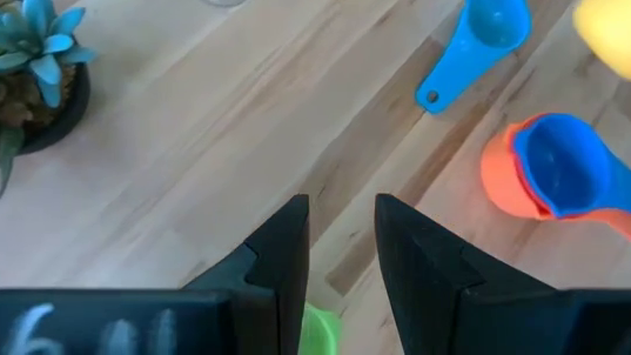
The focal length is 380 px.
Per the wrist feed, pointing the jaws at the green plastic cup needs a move down.
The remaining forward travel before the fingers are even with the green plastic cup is 103mm.
